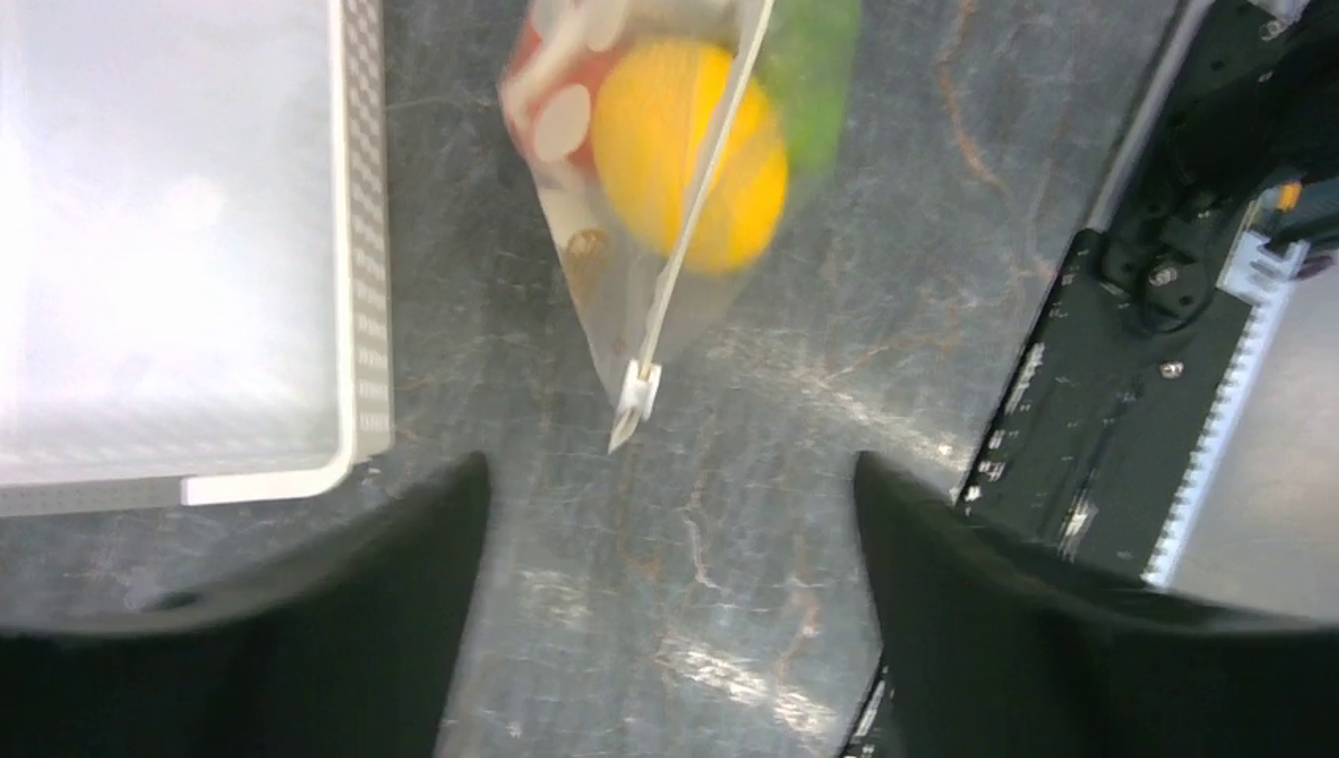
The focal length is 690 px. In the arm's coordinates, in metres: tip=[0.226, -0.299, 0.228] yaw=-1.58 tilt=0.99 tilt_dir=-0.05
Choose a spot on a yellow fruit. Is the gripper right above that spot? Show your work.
Yellow fruit: pixel (643, 82)
Spot straight below the gripper: (652, 458)
Offset right in the picture ≈ -0.005 m
Offset up in the picture ≈ 0.126 m
Picture right, in the arm's axes = (cos(yaw), sin(yaw)) = (cos(-1.58), sin(-1.58)) = (-0.009, -1.000)
Picture up, in the arm's axes = (-sin(yaw), cos(yaw)) = (1.000, -0.009)
Move = offset right × picture right + offset up × picture up = -0.005 × (-0.009, -1.000) + 0.126 × (1.000, -0.009) = (0.126, 0.004) m
New position = tip + move = (0.226, -0.299) + (0.126, 0.004) = (0.352, -0.295) m
Length of the move = √(0.126² + 0.004²) = 0.126 m
Lined up (within 0.02 m)? 0.126 ≥ 0.02, so no
